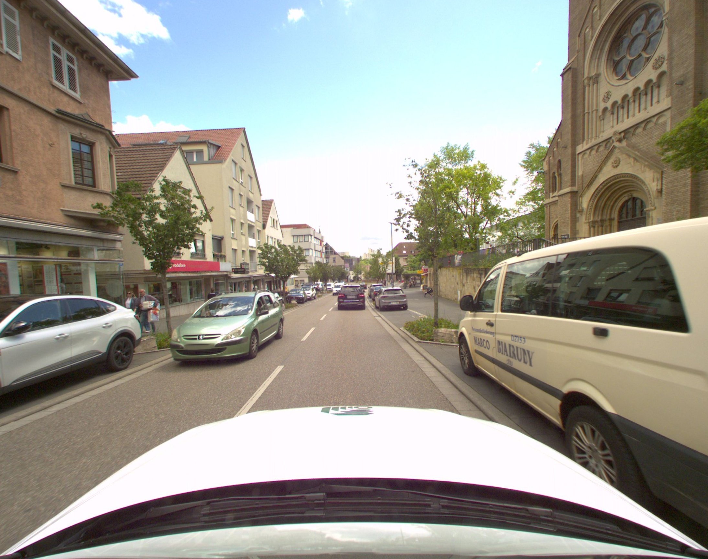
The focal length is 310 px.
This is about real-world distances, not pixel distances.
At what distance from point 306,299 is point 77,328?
27107mm

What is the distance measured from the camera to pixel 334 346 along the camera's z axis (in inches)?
315

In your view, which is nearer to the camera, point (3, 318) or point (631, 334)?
point (631, 334)

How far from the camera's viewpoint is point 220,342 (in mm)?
6570

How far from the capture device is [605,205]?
19186 millimetres

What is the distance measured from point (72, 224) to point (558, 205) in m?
28.0

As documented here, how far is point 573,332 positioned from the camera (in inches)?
93.1

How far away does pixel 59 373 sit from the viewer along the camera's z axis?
15.3 ft

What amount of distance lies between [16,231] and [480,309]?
1196cm

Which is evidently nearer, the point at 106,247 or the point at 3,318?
the point at 3,318

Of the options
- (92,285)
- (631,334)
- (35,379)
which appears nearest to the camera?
(631,334)

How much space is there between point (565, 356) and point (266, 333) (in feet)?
22.8

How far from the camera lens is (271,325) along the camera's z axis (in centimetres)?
842

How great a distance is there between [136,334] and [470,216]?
101 ft

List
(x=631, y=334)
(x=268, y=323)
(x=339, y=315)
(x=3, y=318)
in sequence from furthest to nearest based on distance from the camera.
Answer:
(x=339, y=315) > (x=268, y=323) > (x=3, y=318) > (x=631, y=334)

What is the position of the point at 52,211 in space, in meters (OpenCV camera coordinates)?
(-9.48, -2.11, 9.56)

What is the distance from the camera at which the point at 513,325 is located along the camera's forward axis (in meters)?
3.39

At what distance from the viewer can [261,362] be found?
256 inches

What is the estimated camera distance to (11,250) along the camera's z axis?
28.7 feet

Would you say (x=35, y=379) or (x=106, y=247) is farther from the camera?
(x=106, y=247)

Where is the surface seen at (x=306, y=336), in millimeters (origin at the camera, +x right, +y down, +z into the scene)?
(-1529, 1785, 9839)

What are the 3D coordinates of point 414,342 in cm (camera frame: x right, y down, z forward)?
(160, 167, 845)

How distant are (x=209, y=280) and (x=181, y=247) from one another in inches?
589
